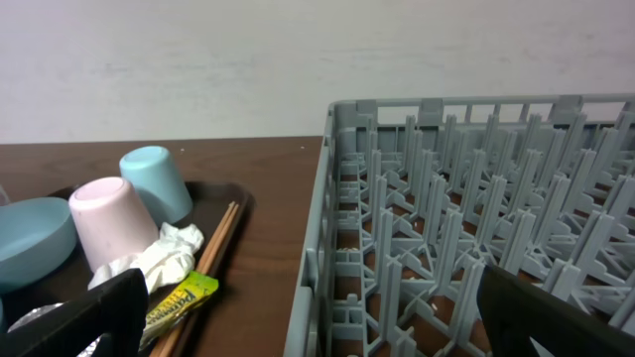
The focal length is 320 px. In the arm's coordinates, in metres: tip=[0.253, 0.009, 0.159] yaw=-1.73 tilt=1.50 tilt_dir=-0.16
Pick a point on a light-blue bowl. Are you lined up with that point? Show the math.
Light-blue bowl: pixel (54, 234)
Where the gripper would land if lowered straight down: below the picture
Gap right in the picture ~ -0.274 m
Gap up in the picture ~ 0.187 m
Picture right, in the arm's axes = (cos(yaw), sin(yaw)) = (cos(-1.73), sin(-1.73)) = (-0.159, -0.987)
Picture up, in the arm's axes = (-sin(yaw), cos(yaw)) = (0.987, -0.159)
Move = gap right * picture right + gap up * picture up = -0.274 * (-0.159, -0.987) + 0.187 * (0.987, -0.159) = (0.228, 0.241) m
New position = tip + move = (0.253, 0.009) + (0.228, 0.241) = (0.481, 0.250) m
Length of the move = sqrt(0.228**2 + 0.241**2) = 0.332 m
Lined up (within 0.02 m)? 0.332 >= 0.02, so no
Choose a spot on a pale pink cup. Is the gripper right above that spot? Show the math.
Pale pink cup: pixel (117, 231)
Where the gripper would land if lowered straight down: below the picture
Gap right in the picture ~ -0.205 m
Gap up in the picture ~ 0.183 m
Picture right, in the arm's axes = (cos(yaw), sin(yaw)) = (cos(-1.73), sin(-1.73)) = (-0.159, -0.987)
Picture up, in the arm's axes = (-sin(yaw), cos(yaw)) = (0.987, -0.159)
Move = gap right * picture right + gap up * picture up = -0.205 * (-0.159, -0.987) + 0.183 * (0.987, -0.159) = (0.213, 0.173) m
New position = tip + move = (0.253, 0.009) + (0.213, 0.173) = (0.466, 0.182) m
Length of the move = sqrt(0.213**2 + 0.173**2) = 0.274 m
Lined up (within 0.02 m)? 0.274 >= 0.02, so no
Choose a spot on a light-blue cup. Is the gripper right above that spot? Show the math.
Light-blue cup: pixel (149, 169)
Where the gripper would land if lowered straight down: below the picture
Gap right in the picture ~ -0.196 m
Gap up in the picture ~ 0.257 m
Picture right, in the arm's axes = (cos(yaw), sin(yaw)) = (cos(-1.73), sin(-1.73)) = (-0.159, -0.987)
Picture up, in the arm's axes = (-sin(yaw), cos(yaw)) = (0.987, -0.159)
Move = gap right * picture right + gap up * picture up = -0.196 * (-0.159, -0.987) + 0.257 * (0.987, -0.159) = (0.285, 0.153) m
New position = tip + move = (0.253, 0.009) + (0.285, 0.153) = (0.538, 0.162) m
Length of the move = sqrt(0.285**2 + 0.153**2) = 0.323 m
Lined up (within 0.02 m)? 0.323 >= 0.02, so no
